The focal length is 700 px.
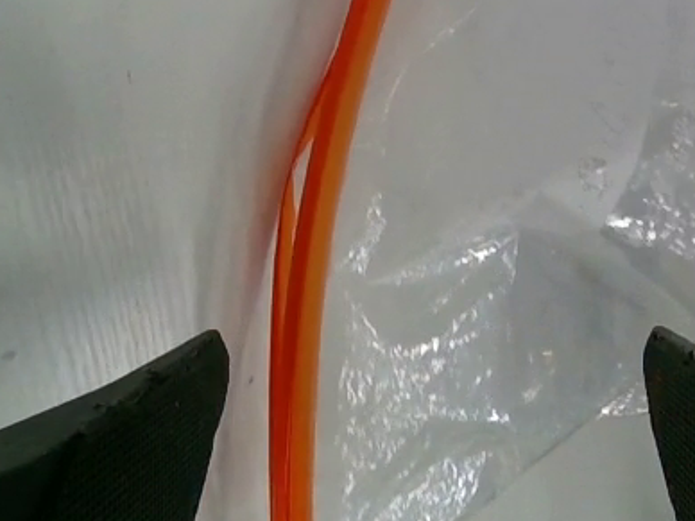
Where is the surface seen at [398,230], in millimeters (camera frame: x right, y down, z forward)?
(19, -11, 251)

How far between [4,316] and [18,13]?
0.068m

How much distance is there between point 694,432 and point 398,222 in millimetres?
147

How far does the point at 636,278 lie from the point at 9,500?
362 millimetres

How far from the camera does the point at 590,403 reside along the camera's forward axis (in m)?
0.357

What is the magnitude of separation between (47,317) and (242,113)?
7.5 cm

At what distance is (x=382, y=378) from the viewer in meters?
0.251

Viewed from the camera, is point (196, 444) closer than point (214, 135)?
Yes

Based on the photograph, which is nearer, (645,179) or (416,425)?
(416,425)

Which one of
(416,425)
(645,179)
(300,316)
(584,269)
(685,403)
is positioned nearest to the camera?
(685,403)

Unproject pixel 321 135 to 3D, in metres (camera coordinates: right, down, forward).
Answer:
(-0.007, -0.035, 0.197)

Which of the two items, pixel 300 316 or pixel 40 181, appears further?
pixel 300 316

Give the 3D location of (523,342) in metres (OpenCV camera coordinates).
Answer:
(0.080, 0.037, 0.310)

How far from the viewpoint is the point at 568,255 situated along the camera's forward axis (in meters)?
0.329

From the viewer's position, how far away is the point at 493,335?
0.294 m

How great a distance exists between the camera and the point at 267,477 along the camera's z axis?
0.221 m

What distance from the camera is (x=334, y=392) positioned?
23.6 centimetres

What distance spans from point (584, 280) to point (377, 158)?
156 millimetres

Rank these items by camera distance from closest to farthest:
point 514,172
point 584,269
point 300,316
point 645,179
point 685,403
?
point 685,403, point 300,316, point 514,172, point 584,269, point 645,179

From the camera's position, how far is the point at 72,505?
0.305 feet

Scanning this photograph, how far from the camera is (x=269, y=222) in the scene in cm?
21.4

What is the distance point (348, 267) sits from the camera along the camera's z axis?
23.6 cm

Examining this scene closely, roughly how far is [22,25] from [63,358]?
77 millimetres
